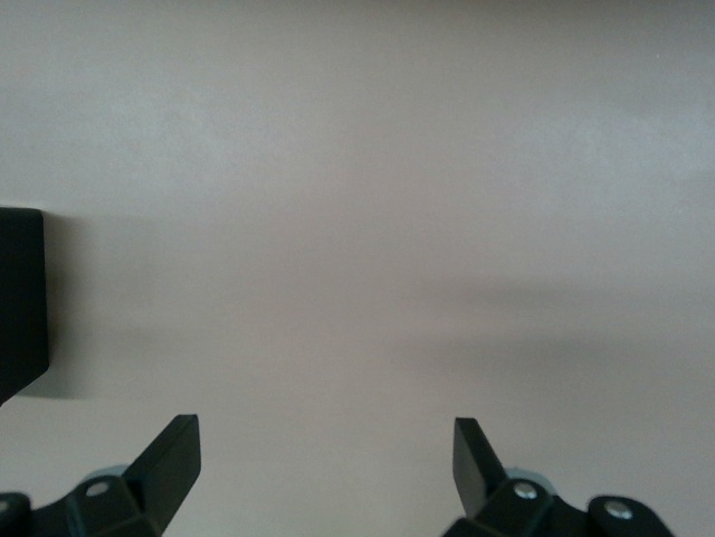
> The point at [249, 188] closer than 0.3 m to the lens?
Nope.
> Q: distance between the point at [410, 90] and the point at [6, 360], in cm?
It comes to 57.4 cm.
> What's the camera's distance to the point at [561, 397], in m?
0.594 m, roughly.
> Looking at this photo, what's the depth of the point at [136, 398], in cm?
The camera is 59.4 cm from the point at [136, 398].
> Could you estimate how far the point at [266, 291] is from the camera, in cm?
56.9 cm or so.
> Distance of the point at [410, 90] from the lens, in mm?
About 528 mm from the camera.
